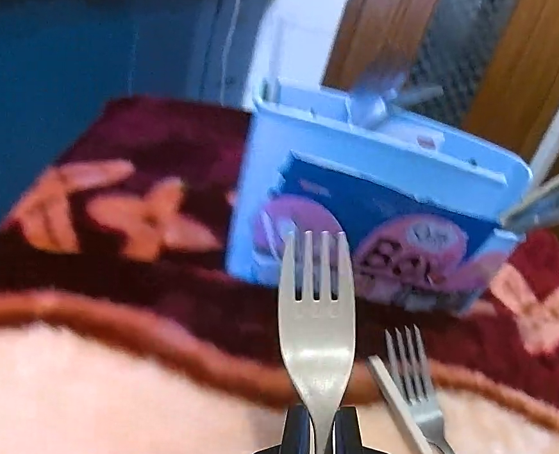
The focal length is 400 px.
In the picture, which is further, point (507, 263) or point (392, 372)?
point (507, 263)

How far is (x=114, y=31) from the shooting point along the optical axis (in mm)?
707

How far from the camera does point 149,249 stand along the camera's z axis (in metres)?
0.27

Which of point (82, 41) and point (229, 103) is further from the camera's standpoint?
point (229, 103)

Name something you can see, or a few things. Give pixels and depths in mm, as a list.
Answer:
- held fork (316, 318): 120 mm

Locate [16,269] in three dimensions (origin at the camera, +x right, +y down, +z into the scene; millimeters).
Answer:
(-171, 17, 216)

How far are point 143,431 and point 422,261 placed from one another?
175 mm

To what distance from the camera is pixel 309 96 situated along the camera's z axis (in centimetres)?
24.0

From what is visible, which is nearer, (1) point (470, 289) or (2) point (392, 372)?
(2) point (392, 372)

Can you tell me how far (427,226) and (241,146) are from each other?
0.26m

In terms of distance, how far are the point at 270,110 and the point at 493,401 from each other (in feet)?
0.68

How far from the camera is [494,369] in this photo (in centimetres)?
22.1

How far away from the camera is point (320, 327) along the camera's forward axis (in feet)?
0.39

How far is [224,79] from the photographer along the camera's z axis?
1343mm

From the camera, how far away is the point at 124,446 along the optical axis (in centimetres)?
14.3

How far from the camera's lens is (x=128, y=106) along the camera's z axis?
0.46 m

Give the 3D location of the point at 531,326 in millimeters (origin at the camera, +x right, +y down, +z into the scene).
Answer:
(203, 72, 265)

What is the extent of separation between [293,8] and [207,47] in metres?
0.46
